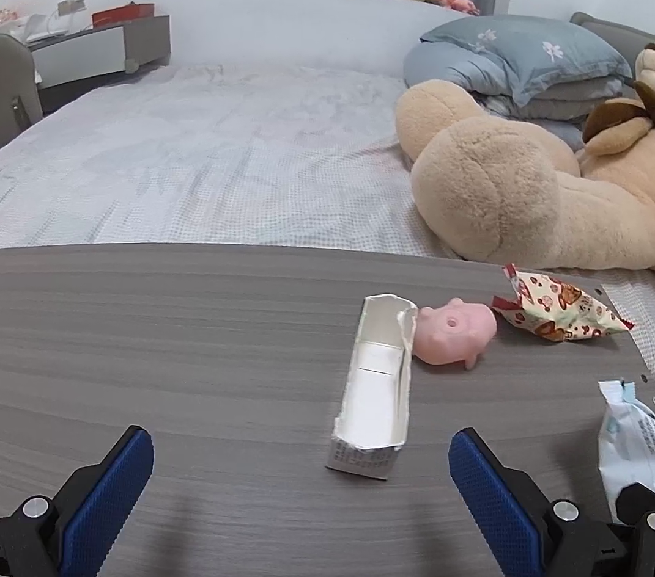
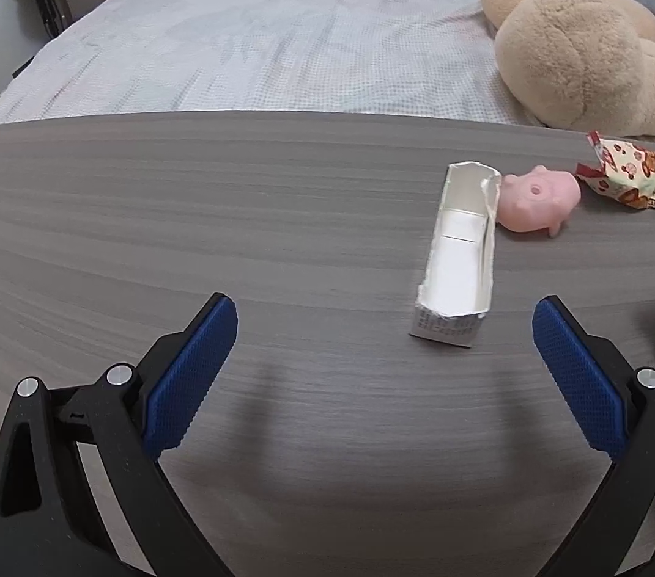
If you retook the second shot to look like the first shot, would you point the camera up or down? up
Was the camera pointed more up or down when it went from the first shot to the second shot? down
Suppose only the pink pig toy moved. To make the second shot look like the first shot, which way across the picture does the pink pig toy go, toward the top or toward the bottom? toward the bottom
